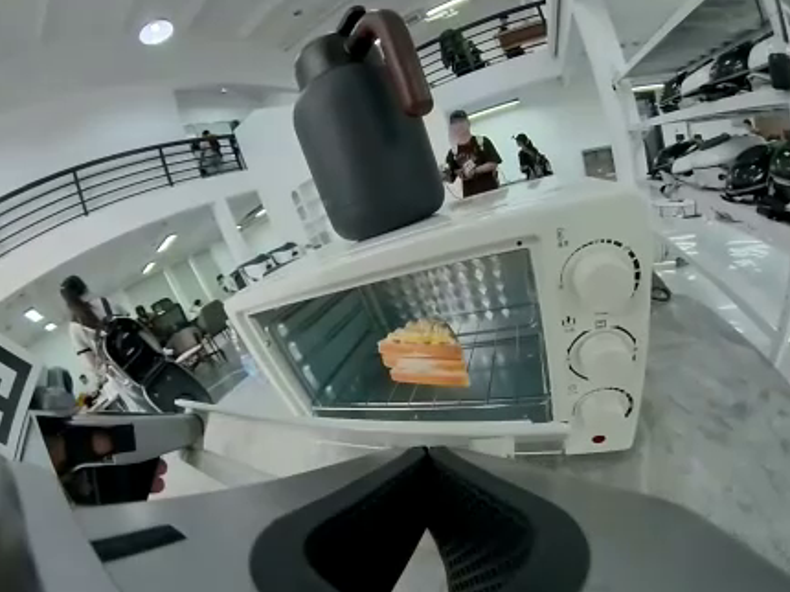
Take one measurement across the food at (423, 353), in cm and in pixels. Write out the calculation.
True size ≈ 8.0 cm
Edge pixels: (423, 318), (423, 385)
Size in the image = 385 - 318 = 67 px
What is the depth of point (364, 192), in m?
0.246
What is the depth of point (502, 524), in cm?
6.5
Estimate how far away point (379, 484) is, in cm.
7.7
